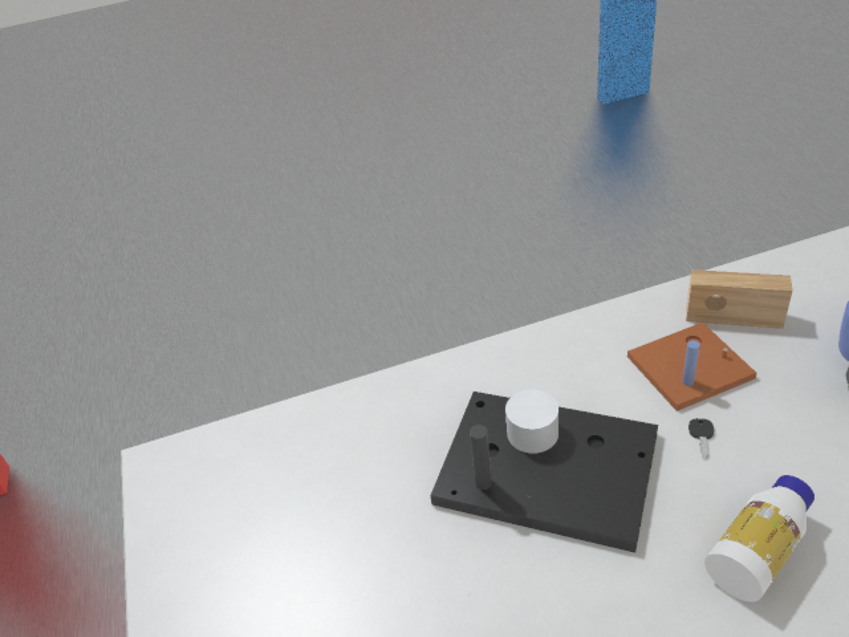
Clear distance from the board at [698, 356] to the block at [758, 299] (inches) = 0.3
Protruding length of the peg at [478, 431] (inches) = 2.7
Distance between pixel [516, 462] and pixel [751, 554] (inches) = 8.0
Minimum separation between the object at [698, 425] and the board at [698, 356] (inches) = 0.7
